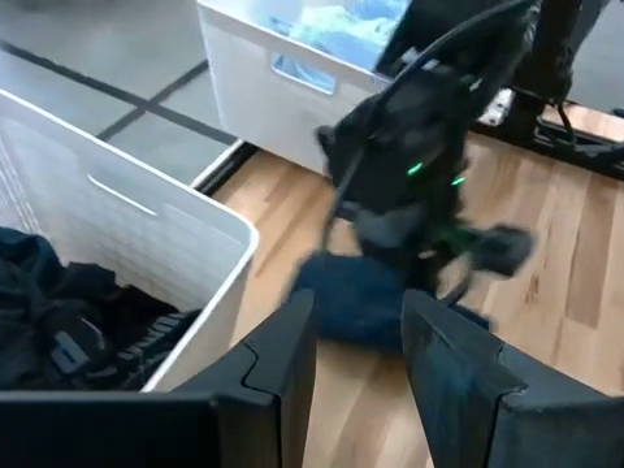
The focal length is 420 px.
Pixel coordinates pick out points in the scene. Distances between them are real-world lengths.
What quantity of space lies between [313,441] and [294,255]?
0.763 ft

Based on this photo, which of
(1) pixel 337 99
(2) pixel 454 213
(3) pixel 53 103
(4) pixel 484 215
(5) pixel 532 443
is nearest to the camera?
(5) pixel 532 443

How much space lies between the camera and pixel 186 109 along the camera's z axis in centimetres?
223.7

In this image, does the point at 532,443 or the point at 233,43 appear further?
the point at 233,43

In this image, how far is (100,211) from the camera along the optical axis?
41.8 cm

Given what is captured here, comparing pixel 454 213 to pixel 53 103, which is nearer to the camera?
pixel 454 213

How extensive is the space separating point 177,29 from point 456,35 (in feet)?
9.740

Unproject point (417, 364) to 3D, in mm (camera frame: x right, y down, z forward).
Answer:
(23, 28, 90)

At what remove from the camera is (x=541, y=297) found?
1.742 ft

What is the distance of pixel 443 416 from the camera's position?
0.078m

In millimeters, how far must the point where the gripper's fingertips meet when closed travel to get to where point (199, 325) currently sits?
182

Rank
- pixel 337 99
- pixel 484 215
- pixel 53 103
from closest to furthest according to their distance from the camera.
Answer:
pixel 337 99, pixel 484 215, pixel 53 103

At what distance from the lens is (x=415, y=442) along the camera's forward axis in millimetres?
420

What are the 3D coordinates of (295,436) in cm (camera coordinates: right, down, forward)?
(-0.3, 3.6, 7.4)

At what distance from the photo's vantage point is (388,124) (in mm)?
262

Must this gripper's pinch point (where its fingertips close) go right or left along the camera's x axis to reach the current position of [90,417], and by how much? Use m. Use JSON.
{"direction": "left", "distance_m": 0.032}

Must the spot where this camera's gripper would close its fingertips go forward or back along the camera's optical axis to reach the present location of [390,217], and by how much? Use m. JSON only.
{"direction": "forward", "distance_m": 0.199}

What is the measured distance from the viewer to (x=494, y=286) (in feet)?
1.775

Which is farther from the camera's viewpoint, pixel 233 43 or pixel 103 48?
pixel 103 48

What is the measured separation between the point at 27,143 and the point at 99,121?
2005 mm

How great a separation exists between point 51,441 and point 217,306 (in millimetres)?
254

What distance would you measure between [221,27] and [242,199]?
0.238 metres

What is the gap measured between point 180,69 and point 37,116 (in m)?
2.347

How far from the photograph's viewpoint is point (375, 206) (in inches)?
11.68

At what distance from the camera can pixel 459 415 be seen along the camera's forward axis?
0.232 ft

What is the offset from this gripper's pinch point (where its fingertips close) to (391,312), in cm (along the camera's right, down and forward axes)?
(7.3, 6.5, 34.5)

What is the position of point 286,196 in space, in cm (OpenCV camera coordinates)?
(-3.7, -5.5, 63.1)
